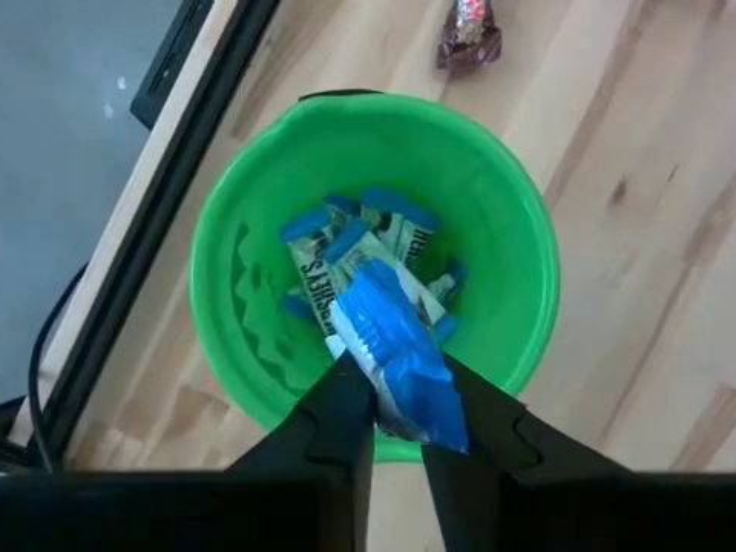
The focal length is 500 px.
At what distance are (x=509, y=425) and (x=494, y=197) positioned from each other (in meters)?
0.190

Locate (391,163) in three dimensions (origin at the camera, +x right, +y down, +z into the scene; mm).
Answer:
(13, -63, 282)

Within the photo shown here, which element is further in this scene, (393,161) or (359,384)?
(393,161)

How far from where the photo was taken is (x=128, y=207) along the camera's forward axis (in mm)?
344

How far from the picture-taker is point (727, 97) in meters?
0.356

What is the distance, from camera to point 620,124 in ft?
1.168

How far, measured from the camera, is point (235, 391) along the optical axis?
22.4cm

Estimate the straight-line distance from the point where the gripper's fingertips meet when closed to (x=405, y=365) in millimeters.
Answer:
30

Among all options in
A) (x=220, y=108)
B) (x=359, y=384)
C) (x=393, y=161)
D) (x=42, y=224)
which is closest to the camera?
(x=359, y=384)

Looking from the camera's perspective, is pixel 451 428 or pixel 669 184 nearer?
pixel 451 428

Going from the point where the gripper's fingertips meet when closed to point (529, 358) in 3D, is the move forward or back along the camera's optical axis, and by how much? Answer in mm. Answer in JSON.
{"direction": "forward", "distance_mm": 116}

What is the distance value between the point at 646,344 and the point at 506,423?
1.131 feet

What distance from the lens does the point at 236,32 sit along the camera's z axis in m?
0.336

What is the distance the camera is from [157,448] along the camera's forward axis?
360 mm

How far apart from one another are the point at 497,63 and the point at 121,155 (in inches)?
41.37

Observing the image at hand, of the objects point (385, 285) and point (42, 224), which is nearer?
point (385, 285)

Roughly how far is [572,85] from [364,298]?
0.331 meters

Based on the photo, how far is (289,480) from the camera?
0.114ft

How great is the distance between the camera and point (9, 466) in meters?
0.325

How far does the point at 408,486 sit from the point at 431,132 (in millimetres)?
258

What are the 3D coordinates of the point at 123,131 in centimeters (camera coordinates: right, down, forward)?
(-57.7, -34.1, 114.8)

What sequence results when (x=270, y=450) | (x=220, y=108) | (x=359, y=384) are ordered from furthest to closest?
1. (x=220, y=108)
2. (x=359, y=384)
3. (x=270, y=450)

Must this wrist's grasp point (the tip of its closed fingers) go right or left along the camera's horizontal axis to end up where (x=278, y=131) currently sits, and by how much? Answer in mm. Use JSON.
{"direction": "left", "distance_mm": 46}

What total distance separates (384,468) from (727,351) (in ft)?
0.860

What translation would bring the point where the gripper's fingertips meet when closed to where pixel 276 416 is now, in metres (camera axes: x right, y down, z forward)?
(-0.048, 0.044, 0.116)

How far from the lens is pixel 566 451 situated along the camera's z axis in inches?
2.48

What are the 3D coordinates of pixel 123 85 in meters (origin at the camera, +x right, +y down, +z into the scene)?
(-0.576, -0.449, 1.145)
